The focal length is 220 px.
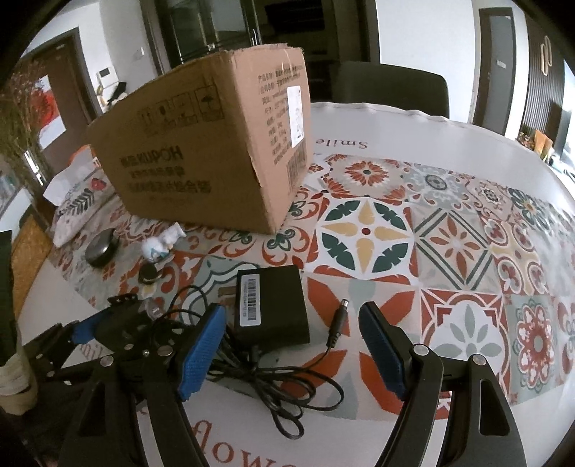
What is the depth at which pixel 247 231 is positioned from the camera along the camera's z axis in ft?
0.677

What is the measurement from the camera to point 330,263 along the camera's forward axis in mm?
172

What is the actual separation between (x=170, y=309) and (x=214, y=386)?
77 millimetres

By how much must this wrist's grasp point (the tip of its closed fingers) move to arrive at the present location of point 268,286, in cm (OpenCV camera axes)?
(-1.5, -1.3, 0.3)

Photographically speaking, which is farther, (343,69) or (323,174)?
(343,69)

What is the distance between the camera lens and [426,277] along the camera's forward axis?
5.90 inches

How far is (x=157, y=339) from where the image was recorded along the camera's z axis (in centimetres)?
12.3

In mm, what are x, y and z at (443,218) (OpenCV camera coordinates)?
(155, -30, 185)

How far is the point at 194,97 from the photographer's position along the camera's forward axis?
0.103m

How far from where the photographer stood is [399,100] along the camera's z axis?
511mm

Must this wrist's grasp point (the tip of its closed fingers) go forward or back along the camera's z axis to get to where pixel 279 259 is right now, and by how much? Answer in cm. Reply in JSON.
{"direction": "forward", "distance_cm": 5.2}

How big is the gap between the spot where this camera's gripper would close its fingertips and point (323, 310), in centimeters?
2.9

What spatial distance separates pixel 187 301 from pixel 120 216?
23.6cm

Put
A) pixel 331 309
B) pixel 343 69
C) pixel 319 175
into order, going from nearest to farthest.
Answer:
pixel 331 309 < pixel 319 175 < pixel 343 69

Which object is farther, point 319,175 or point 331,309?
point 319,175

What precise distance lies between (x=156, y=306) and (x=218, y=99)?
149 mm

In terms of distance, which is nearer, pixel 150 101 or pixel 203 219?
pixel 150 101

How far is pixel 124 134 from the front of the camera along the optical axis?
0.138 meters

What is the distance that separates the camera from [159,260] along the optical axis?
190 mm

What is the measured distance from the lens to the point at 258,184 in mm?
150

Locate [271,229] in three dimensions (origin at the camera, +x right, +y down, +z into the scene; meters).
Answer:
(-0.017, -0.015, 0.187)

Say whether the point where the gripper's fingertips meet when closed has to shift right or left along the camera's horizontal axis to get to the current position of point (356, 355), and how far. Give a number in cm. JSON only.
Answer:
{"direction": "right", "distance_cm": 4.1}

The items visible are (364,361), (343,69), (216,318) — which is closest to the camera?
(216,318)

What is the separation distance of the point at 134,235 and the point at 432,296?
33.1 cm

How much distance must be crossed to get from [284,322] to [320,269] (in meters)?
0.066

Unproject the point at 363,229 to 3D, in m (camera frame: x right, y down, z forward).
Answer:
(0.064, -0.016, 0.190)

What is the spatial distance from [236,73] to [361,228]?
0.157 m
